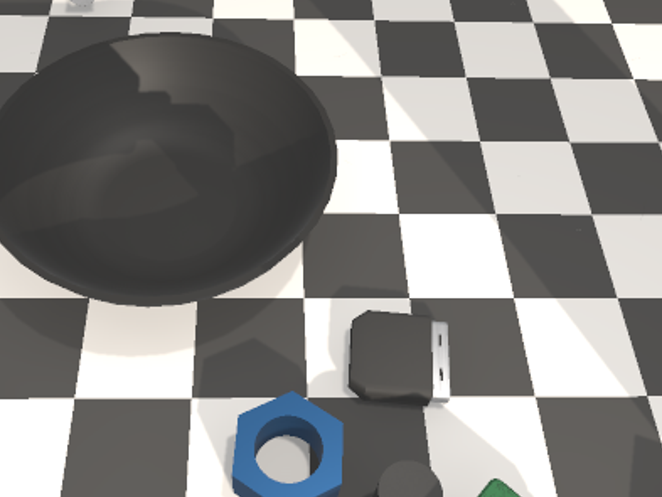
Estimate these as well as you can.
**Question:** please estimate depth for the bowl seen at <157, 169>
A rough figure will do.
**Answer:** 361 mm

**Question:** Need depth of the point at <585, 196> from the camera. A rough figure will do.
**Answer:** 377 mm

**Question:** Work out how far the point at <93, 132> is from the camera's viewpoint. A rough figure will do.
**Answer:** 359 mm

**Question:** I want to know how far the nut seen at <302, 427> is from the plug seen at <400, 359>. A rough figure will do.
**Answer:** 48 mm

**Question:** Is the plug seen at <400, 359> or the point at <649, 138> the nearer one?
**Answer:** the plug seen at <400, 359>

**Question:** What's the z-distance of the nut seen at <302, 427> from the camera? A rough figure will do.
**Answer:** 286 mm

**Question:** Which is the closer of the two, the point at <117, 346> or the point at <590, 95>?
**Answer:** the point at <117, 346>

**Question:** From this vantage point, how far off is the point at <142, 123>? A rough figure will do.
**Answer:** 369 mm

